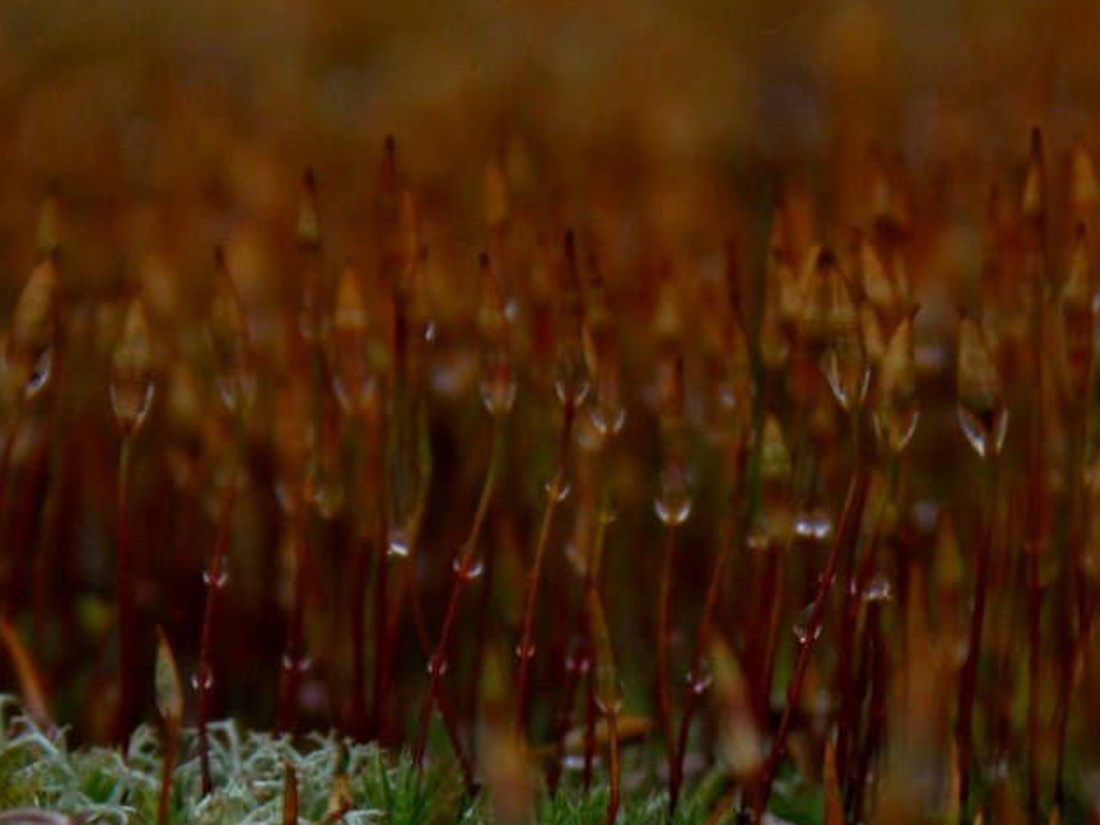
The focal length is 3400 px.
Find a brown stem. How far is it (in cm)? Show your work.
Position in the image: (214, 605)
Edge pixels: (203, 794), (238, 415)
Apparent span = sqrt((238 - 203)^2 + (794 - 415)^2) = 381 px
Physical span ≈ 1.7 cm
Distance = focal length * physical span / apparent span = 3400 * 1.7 / 381 = 15.2 cm
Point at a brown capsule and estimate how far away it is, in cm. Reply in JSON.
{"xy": [1078, 315], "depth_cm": 14.9}
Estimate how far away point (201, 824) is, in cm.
14.5
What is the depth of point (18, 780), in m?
0.148
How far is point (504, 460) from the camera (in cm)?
18.3
